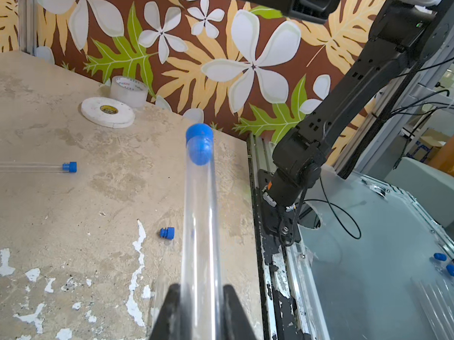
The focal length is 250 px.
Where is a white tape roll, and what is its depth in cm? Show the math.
Location: (127, 89)
Edges: (111, 83), (145, 99)
Apparent span = sqrt((145 - 111)^2 + (99 - 83)^2) = 38 px
Physical span: about 9.3 cm
Distance from the camera = focal length * physical span / apparent span = 250 * 9.3 / 38 = 61.2 cm
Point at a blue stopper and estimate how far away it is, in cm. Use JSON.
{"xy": [200, 135], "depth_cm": 13.9}
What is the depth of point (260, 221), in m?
0.486
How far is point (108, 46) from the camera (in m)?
0.753
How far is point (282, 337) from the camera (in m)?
0.323
